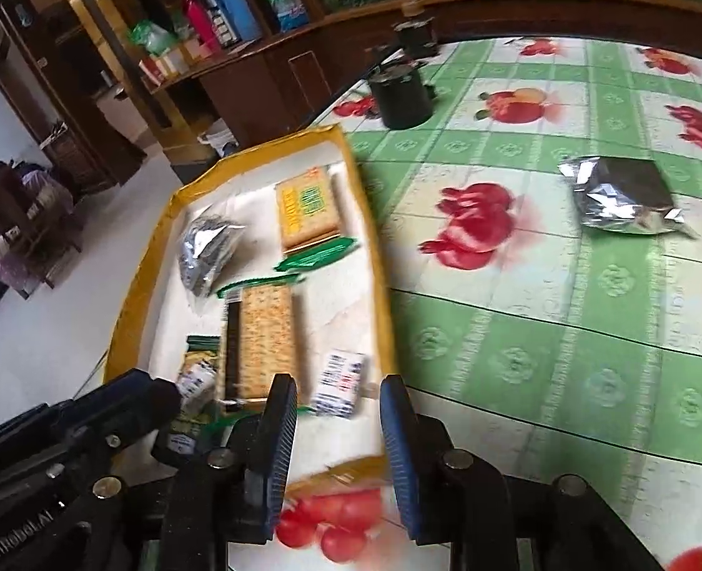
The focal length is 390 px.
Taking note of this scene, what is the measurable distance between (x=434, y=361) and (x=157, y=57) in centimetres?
199.9

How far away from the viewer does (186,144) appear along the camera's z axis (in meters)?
1.99

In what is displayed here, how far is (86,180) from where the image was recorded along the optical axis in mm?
3263

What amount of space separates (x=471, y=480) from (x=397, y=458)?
21 mm

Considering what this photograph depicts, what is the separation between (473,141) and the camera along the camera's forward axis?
32.2cm

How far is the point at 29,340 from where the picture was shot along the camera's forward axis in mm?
1991

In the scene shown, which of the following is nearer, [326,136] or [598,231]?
[598,231]

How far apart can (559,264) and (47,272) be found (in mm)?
3459

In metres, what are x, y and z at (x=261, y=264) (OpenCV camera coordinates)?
(-0.070, -0.016, 0.295)

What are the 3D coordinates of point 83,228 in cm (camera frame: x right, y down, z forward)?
(-241.8, -52.1, 283.8)

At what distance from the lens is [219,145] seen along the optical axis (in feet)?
6.12

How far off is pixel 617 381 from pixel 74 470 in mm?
235

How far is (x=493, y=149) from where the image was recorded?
30.4 centimetres

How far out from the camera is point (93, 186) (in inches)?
129.64

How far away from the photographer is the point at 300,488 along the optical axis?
14.9 cm

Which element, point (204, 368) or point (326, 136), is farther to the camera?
point (326, 136)

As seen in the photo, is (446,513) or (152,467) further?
(152,467)
